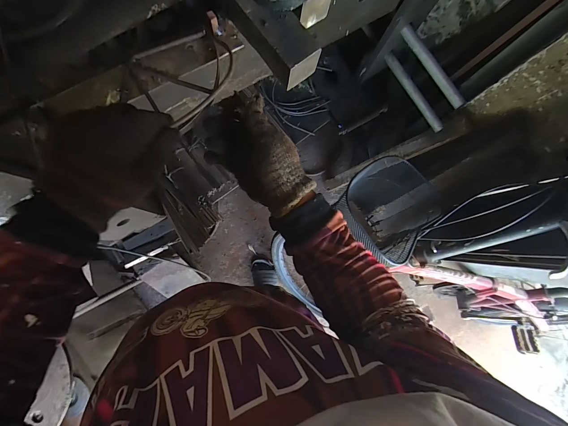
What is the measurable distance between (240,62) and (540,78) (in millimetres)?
679

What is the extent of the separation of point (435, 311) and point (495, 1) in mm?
1276

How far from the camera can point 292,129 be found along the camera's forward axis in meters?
0.961

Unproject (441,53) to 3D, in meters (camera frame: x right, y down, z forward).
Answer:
(0.527, -0.538, 0.934)

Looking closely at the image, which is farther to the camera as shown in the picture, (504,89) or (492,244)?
(504,89)

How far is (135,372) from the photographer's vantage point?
0.258m

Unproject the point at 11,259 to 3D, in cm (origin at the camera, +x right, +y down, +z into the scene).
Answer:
(-22.8, 3.9, 23.3)

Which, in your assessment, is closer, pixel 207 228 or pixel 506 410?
pixel 506 410

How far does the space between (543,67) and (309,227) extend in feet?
2.285

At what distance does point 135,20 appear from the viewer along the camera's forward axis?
541mm

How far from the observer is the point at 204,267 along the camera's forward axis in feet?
4.189

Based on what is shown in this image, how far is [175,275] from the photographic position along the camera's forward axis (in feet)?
3.530

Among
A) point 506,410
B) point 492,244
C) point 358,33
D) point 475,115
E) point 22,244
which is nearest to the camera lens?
point 506,410

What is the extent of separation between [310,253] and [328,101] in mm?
767

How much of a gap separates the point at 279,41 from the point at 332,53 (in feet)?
2.480

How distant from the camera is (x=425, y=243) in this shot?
724mm

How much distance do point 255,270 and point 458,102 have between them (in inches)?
38.07

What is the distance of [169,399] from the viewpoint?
8.85 inches

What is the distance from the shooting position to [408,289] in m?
1.335

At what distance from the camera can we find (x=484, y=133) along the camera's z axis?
0.795 metres

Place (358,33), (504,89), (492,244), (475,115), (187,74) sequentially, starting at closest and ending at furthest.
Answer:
(187,74)
(492,244)
(504,89)
(475,115)
(358,33)

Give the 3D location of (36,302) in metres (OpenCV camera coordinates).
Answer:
(-0.213, 0.077, 0.240)

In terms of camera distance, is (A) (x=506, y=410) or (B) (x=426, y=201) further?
(B) (x=426, y=201)
